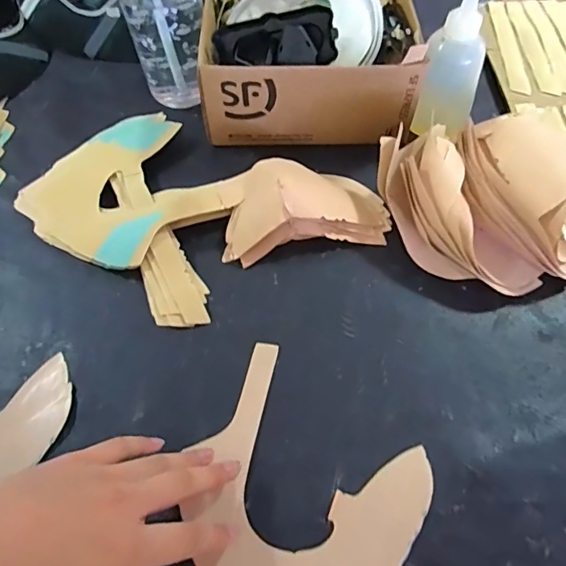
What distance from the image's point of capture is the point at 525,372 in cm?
38.0

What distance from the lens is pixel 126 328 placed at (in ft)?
1.329

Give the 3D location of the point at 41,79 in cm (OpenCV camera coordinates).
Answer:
(-29.5, -24.8, 54.9)

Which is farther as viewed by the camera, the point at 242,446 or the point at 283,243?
the point at 283,243

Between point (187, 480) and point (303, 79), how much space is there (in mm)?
329

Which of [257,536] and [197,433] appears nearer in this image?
[257,536]

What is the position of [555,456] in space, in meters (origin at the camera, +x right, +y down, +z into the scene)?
(0.188, 0.118, 0.353)

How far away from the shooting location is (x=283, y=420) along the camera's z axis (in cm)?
37.0

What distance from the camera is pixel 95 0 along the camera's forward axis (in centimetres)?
54.3

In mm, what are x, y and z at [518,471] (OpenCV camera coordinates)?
(160, 127, 349)

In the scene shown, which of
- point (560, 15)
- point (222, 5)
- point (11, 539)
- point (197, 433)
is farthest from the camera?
point (560, 15)

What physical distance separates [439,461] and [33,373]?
31.8cm

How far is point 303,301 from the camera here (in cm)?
41.0

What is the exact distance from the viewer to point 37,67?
55.3 centimetres

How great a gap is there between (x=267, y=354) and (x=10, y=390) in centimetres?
20.8

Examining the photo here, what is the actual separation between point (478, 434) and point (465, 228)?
0.153 metres

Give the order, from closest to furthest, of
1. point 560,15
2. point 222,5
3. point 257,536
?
point 257,536
point 222,5
point 560,15

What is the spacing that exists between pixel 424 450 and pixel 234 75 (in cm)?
33.8

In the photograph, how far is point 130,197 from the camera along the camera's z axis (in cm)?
45.0

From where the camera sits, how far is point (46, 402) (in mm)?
371

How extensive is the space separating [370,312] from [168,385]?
6.81 inches

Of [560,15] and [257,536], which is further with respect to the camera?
[560,15]

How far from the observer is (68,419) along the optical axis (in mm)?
366
